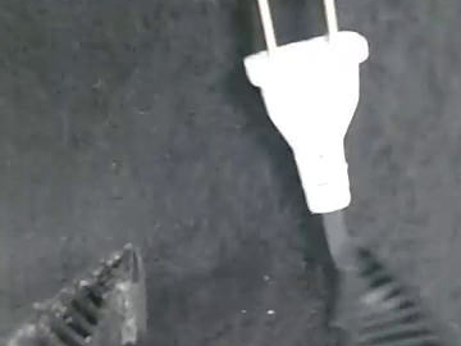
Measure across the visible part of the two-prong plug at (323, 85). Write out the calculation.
Real size ≈ 2.1 cm
Opposite edges: (268, 112), (358, 70)
Size in pixels = √((358 − 268)² + (112 − 70)²) = 99 px
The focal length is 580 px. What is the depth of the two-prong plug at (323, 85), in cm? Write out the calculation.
Depth = focal length × real size ÷ size in pixels = 580 × 2.1 ÷ 99 = 12.3 cm
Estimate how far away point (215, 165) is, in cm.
13.6
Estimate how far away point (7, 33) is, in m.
0.12
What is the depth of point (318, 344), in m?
0.16
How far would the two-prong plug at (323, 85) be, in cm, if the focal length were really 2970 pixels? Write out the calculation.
Depth = focal length × real size ÷ size in pixels = 2970 × 2.1 ÷ 99 = 63.0 cm
